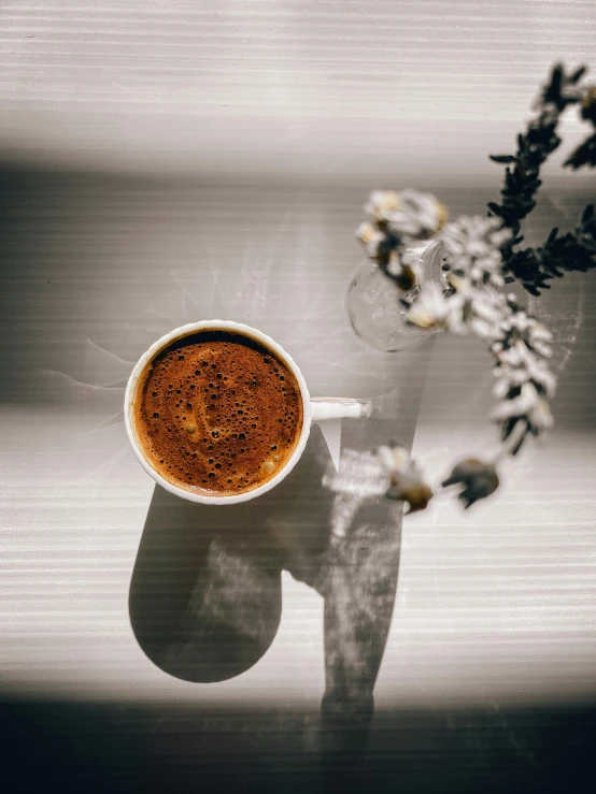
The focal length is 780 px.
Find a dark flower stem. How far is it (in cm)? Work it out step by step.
Location: (529, 184)
Endpoints: (536, 293), (557, 63)
Size in pixels = sqrt((557 - 536)**2 + (293 - 63)**2) = 231 px
Physical size ~ 8.1 cm
Distance from the camera = focal length * physical size / size in pixels = 780 * 8.1 / 231 = 27.4 cm
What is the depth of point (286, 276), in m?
0.360
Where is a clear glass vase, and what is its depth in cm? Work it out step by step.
Location: (385, 301)
Endpoints: (362, 340), (436, 241)
Size in pixels = sqrt((436 - 362)**2 + (340 - 241)**2) = 124 px
Physical size ~ 5.6 cm
Distance from the camera = focal length * physical size / size in pixels = 780 * 5.6 / 124 = 35.2 cm
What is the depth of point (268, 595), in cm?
35.8
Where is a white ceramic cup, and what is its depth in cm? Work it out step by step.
Location: (309, 410)
Endpoints: (124, 408), (369, 410)
Size in pixels = sqrt((369 - 124)**2 + (410 - 408)**2) = 245 px
Physical size ~ 10.1 cm
Distance from the camera = focal length * physical size / size in pixels = 780 * 10.1 / 245 = 32.2 cm
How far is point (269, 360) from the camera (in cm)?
32.5
